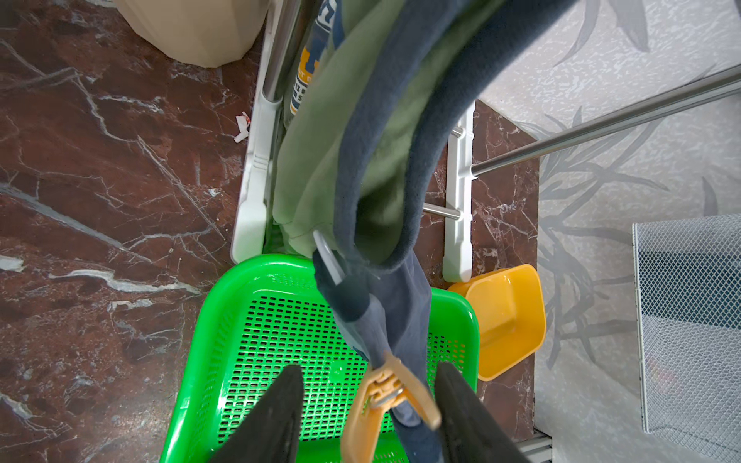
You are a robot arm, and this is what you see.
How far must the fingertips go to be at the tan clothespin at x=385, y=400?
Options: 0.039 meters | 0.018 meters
0.018 meters
